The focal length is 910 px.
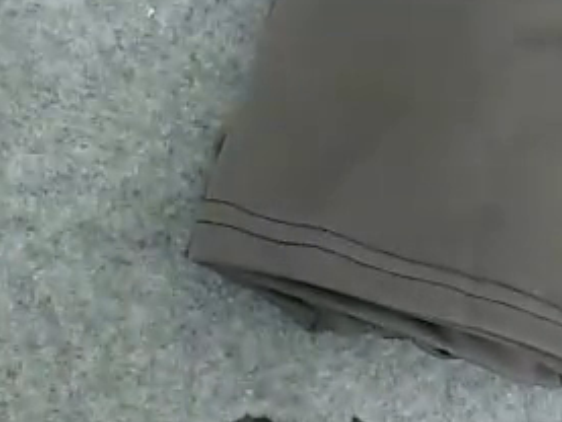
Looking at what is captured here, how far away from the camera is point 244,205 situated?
0.278 meters

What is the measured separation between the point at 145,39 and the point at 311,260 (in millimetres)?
91

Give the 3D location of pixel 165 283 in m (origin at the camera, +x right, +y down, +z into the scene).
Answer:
(-0.037, 0.023, 0.293)

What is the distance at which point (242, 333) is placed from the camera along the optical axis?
11.65 inches

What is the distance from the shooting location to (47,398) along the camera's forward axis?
0.918ft

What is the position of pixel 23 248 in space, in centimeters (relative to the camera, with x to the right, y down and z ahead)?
(-7.9, 1.2, 28.6)

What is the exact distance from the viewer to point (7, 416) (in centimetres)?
27.7

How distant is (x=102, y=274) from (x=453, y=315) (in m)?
0.111

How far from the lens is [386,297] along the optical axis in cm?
27.9

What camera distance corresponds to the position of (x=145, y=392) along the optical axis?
0.940 ft

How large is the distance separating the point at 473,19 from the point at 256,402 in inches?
5.87

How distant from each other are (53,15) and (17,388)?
0.116 m

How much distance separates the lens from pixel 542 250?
305 mm

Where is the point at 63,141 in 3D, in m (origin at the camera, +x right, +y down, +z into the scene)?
(-0.067, -0.021, 0.294)

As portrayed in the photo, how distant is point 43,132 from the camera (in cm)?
29.3

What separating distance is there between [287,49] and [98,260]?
91 mm

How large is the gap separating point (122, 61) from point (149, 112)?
1.8 centimetres

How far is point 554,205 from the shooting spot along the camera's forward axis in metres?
0.310
